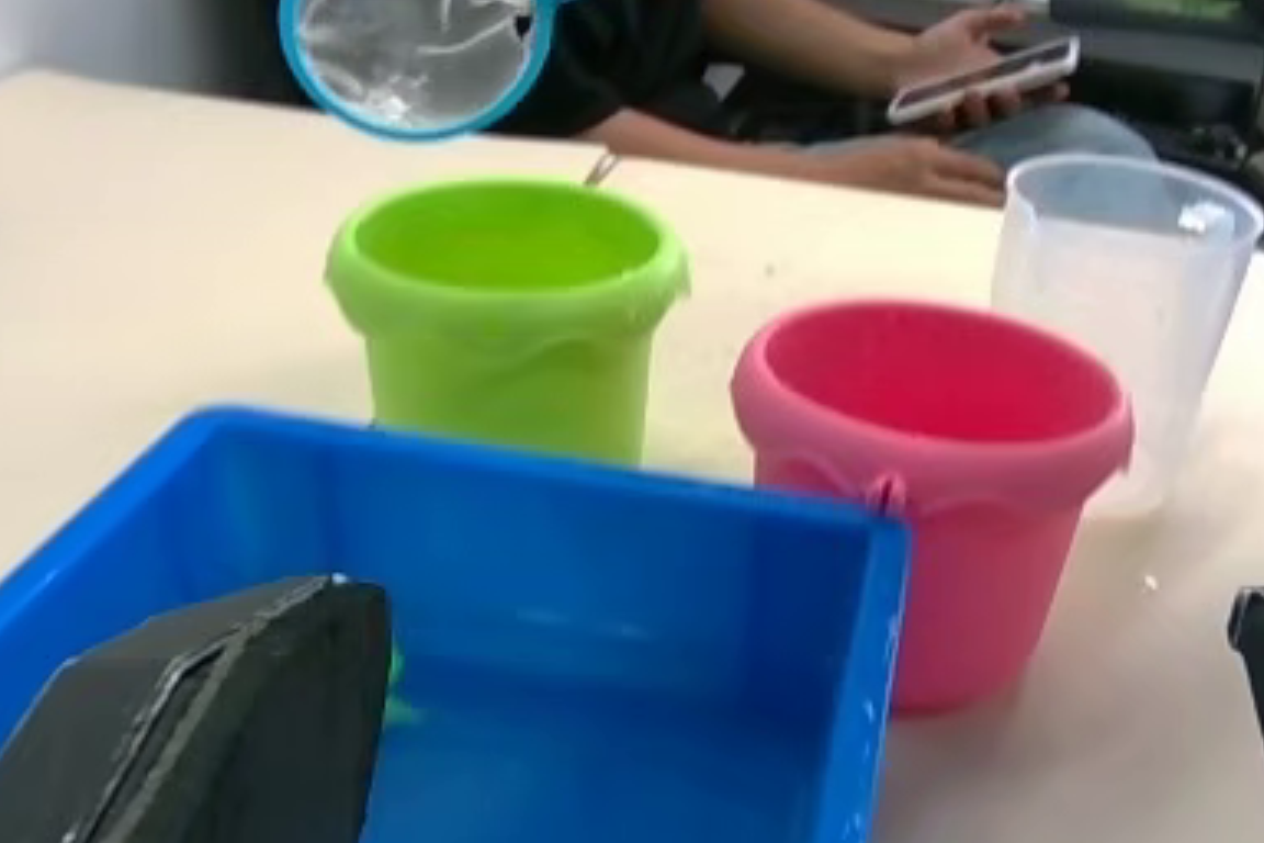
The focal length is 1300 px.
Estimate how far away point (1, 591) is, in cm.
26.6
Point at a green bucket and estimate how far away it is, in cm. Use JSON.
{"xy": [505, 304], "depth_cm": 36.1}
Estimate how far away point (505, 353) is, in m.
0.368
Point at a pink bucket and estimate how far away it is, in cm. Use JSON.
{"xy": [1018, 452], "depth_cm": 31.4}
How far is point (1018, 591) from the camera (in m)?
0.342
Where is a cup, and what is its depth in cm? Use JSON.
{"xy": [1127, 251], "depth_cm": 40.7}
